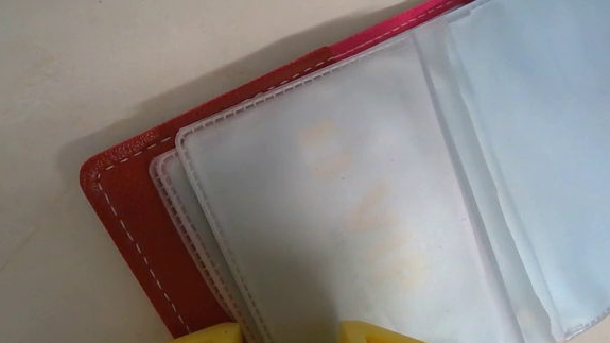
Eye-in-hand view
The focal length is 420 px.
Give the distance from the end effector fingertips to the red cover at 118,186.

The red cover at 118,186 sits 50 millimeters from the gripper's fingertips.

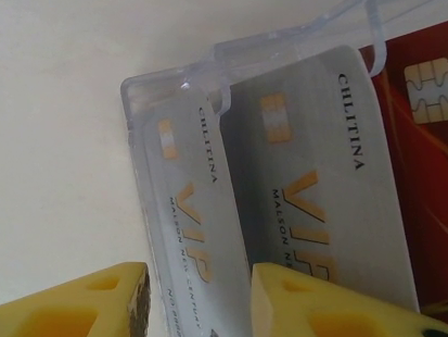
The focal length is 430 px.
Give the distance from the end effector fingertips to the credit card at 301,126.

The credit card at 301,126 sits 41 millimeters from the gripper's fingertips.

